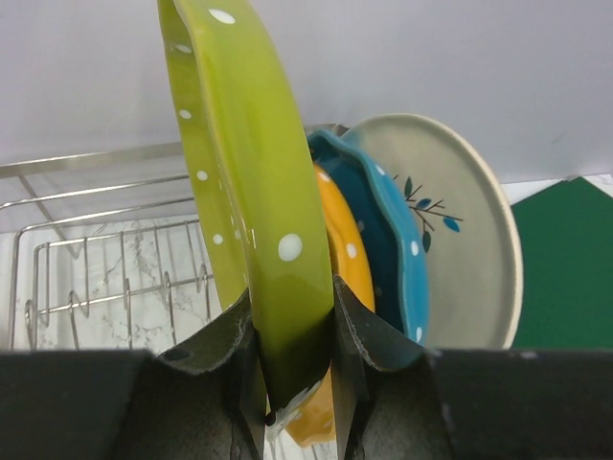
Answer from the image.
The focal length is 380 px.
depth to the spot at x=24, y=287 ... 32.7cm
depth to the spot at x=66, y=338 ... 31.6cm
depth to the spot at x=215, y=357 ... 7.1cm
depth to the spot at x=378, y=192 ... 19.1cm
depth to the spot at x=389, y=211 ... 18.7cm
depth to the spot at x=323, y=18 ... 23.8cm
